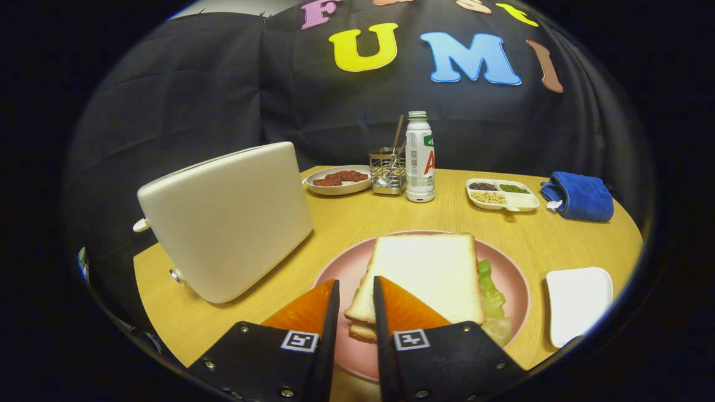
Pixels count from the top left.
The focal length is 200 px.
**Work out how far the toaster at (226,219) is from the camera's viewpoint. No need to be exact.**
18 cm.

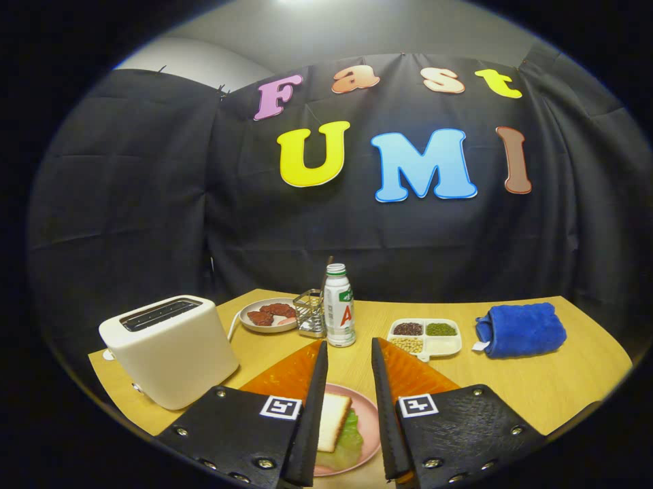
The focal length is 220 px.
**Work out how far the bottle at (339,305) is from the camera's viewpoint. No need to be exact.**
42 cm.

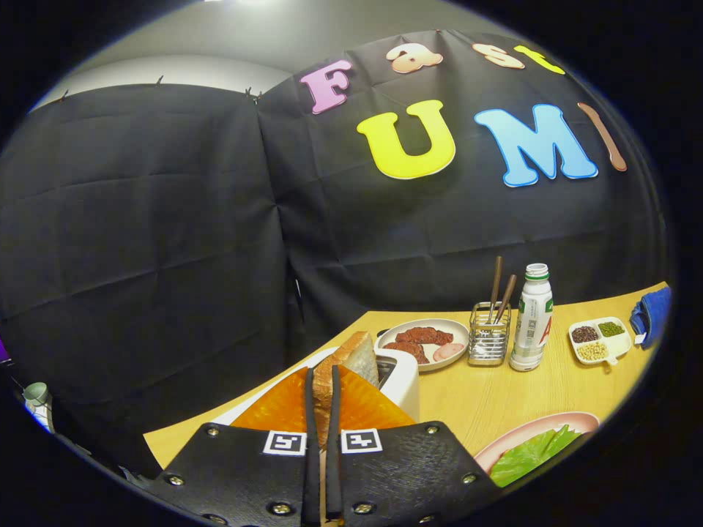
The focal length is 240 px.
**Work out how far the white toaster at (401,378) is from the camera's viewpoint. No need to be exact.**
17 cm.

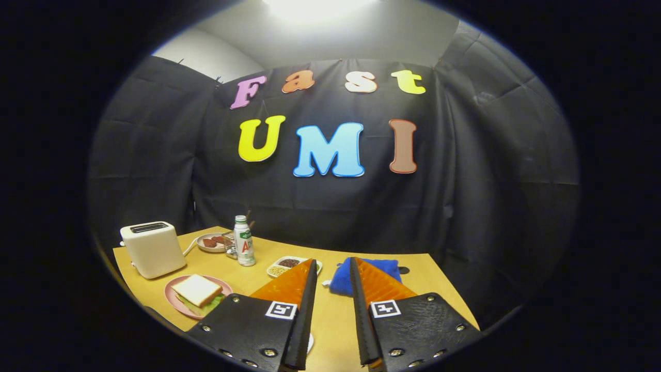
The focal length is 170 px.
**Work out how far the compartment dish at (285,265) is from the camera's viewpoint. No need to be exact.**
50 cm.

